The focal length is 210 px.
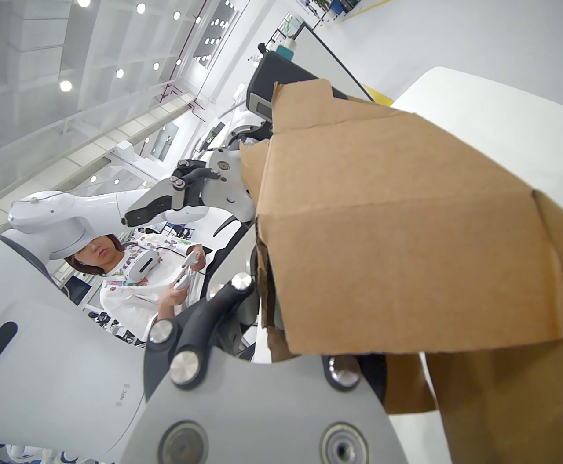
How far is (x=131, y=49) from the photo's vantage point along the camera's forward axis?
4388 mm

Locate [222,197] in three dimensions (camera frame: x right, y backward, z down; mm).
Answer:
(-52, -201, -22)

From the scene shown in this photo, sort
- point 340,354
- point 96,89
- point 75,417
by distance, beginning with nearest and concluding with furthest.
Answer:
point 340,354 < point 75,417 < point 96,89

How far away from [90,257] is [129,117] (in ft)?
20.742

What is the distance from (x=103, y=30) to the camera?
354.1 centimetres

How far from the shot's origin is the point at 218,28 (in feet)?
17.954

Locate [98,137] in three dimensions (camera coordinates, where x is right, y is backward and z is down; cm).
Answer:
(-415.4, -468.8, -193.6)

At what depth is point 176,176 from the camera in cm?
18.8

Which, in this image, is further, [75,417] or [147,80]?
[147,80]

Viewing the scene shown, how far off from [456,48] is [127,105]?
6.616m

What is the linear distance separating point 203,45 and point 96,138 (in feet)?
12.570

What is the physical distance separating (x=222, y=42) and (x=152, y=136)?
3.154m

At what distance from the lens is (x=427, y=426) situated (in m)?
0.171

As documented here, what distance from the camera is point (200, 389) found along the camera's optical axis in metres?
0.055

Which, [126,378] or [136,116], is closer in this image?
[126,378]

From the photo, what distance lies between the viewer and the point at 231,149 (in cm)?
22.9

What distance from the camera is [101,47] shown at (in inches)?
146.84

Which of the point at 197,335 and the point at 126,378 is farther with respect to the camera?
the point at 126,378

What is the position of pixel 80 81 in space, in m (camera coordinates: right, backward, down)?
(-3.789, -3.740, -2.680)

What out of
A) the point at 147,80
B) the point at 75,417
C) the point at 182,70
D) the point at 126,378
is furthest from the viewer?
the point at 182,70

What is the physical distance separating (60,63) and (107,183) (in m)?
2.510

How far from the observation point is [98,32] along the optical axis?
11.474 feet

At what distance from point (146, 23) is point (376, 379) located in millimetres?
6721
